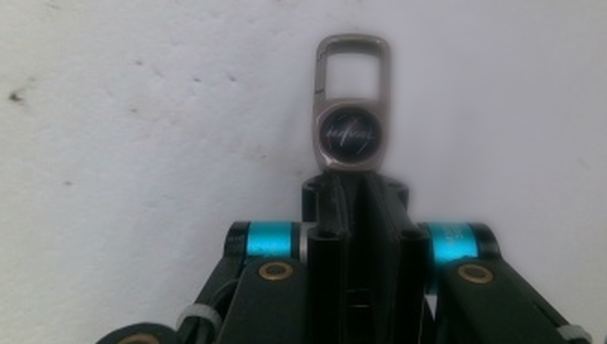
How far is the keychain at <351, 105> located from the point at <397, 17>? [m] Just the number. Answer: 0.069
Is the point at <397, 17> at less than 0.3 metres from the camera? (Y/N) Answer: Y
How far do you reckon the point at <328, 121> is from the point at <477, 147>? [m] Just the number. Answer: 0.067
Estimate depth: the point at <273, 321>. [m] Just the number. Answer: 0.060
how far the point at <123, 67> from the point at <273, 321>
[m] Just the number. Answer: 0.141
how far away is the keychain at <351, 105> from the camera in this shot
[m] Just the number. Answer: 0.113
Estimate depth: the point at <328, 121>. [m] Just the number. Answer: 0.114
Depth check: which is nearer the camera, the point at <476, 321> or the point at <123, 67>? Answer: point at <476, 321>
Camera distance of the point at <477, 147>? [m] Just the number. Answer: 0.148
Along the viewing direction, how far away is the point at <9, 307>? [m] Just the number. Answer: 0.148
